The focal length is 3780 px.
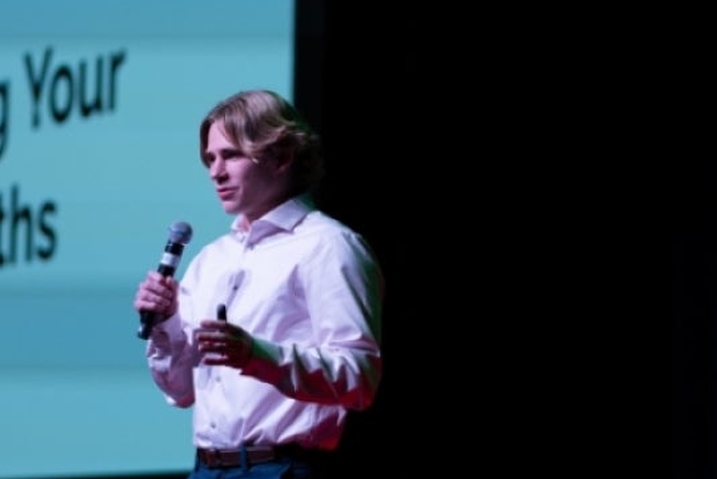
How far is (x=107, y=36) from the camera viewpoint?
9.39 m

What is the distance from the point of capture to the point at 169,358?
251 inches

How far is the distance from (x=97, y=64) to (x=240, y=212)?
3.15m

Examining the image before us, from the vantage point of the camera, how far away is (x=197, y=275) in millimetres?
6448

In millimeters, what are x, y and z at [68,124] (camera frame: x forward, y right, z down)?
(9502, -731, -289)

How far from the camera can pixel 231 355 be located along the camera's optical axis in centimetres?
546

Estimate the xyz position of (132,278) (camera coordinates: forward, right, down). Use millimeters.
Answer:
(9081, -544, 93)

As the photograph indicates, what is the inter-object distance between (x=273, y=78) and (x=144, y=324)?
2.52 metres

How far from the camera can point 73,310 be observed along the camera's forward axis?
9350mm

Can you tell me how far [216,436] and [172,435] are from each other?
2.64 meters

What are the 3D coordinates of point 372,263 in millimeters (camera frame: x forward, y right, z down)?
(6189, 23, 39)

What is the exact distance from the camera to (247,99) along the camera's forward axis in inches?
247

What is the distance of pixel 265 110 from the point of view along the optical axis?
6.24m

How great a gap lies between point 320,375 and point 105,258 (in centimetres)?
351

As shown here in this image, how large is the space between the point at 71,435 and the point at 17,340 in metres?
0.52

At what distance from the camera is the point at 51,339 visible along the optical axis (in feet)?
31.0

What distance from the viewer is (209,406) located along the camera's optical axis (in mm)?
6134
